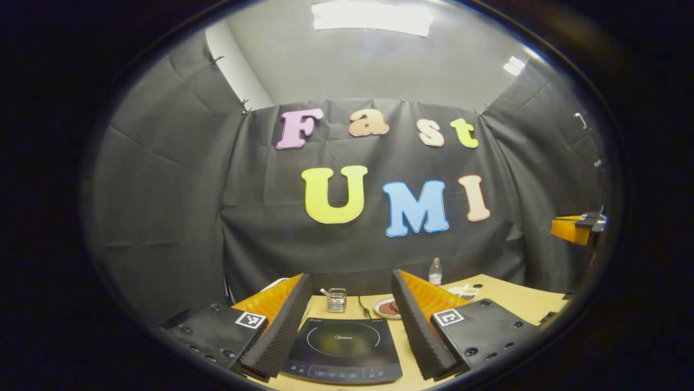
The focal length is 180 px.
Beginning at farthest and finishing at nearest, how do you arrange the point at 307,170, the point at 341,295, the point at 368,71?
the point at 368,71
the point at 307,170
the point at 341,295

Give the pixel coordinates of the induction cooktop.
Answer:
[344,347]

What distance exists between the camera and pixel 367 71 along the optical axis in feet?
5.867

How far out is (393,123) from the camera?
40.89 inches

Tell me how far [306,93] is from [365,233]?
256.6cm

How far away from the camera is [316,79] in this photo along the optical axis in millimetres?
1937

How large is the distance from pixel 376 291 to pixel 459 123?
4.916 feet

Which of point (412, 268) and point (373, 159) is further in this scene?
point (373, 159)

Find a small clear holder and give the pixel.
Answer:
(336, 300)

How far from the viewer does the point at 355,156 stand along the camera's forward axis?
966 millimetres

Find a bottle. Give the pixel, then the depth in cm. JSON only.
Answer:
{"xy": [435, 271], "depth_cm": 67.1}

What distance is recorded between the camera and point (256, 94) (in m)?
1.790

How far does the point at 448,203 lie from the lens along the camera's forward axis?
873mm

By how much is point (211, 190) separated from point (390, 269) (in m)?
1.102

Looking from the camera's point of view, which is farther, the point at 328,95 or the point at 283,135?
the point at 328,95

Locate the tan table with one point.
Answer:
[520,296]

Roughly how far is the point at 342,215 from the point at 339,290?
0.423m

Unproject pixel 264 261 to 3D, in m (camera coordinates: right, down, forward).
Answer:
(-0.452, 0.392, 0.818)

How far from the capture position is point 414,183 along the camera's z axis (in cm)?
91.3

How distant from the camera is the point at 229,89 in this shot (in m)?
0.857

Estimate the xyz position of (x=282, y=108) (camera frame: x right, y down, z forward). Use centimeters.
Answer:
(-49.8, -78.7, 110.7)
